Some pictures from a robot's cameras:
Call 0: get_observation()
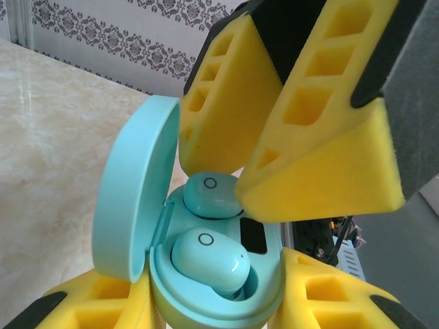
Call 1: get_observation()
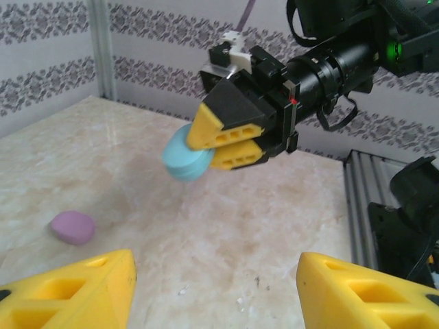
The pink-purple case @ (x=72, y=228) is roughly 6.2 centimetres across.
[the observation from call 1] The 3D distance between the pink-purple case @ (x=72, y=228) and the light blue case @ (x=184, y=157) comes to 23.4 centimetres.
